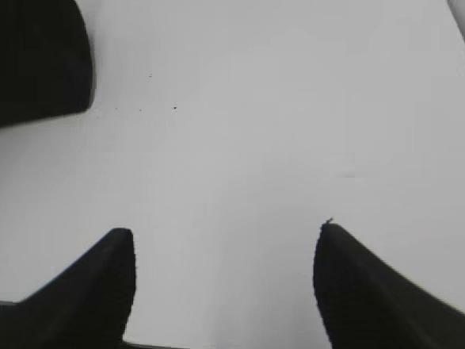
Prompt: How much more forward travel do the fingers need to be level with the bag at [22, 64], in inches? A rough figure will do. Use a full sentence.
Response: Depth-wise, along the approach, the bag at [22, 64] lies in front of the fingers by 13 inches.

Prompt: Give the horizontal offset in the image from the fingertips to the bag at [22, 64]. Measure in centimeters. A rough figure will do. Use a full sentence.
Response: The side offset from the fingertips to the bag at [22, 64] works out to 21 centimeters left.

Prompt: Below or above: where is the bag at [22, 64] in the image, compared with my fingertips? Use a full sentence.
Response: The bag at [22, 64] appears above the fingertips in the image.

